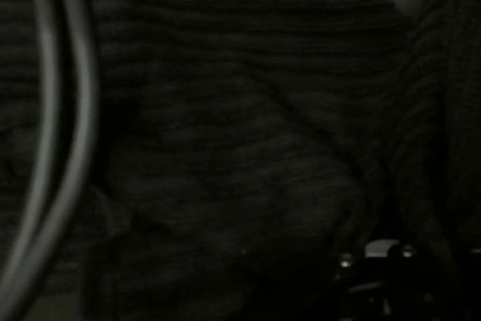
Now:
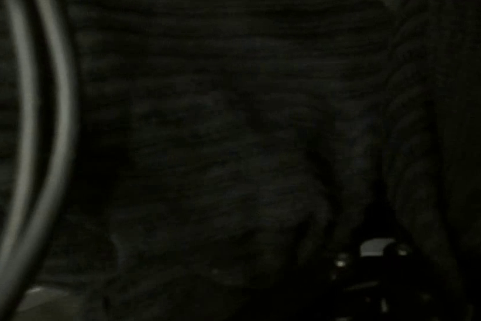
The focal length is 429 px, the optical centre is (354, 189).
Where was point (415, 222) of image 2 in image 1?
moved
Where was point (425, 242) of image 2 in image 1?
moved
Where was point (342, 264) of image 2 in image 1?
on the gripper
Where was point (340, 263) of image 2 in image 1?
on the gripper
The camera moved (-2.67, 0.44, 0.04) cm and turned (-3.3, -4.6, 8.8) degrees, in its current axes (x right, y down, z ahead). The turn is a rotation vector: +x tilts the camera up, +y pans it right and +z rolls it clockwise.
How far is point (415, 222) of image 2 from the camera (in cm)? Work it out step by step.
Same point in image 1: it moved, so can't triangulate
Estimated depth ~ 12.7 cm
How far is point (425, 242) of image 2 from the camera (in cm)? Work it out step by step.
Same point in image 1: it moved, so can't triangulate
Estimated depth ~ 12.4 cm
